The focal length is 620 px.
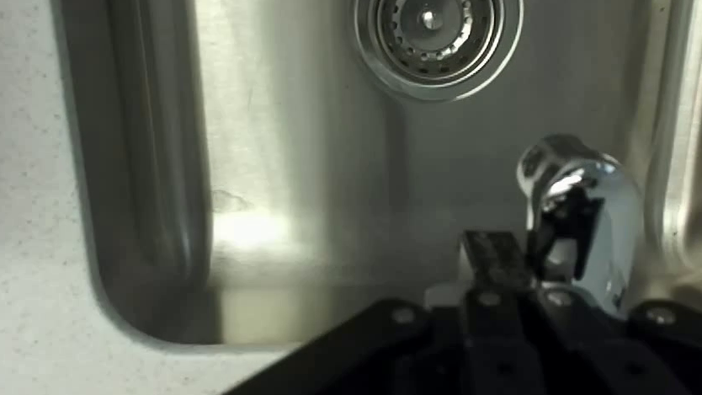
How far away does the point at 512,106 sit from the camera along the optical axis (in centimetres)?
44.0

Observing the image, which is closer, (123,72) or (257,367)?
(257,367)

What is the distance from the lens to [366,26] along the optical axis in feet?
1.391

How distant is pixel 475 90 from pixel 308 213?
15.0cm

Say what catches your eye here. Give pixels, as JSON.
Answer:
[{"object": "spout", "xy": [613, 242]}]

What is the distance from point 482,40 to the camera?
433mm

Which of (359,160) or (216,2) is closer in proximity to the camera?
(216,2)

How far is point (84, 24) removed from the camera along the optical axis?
0.315 metres

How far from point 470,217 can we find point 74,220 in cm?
27.3

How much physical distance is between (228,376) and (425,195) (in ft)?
0.656

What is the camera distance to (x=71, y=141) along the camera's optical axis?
0.286 m

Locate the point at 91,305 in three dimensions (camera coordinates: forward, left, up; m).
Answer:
(0.312, 0.129, -0.054)

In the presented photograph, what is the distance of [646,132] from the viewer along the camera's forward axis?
1.436 feet

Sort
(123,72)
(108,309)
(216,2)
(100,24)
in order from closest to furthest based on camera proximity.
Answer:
1. (108,309)
2. (100,24)
3. (123,72)
4. (216,2)

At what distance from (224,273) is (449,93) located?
206mm

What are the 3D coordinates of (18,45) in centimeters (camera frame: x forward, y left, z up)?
(27.4, 14.5, 6.6)

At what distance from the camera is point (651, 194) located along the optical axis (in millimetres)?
448

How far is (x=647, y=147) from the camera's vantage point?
441 mm
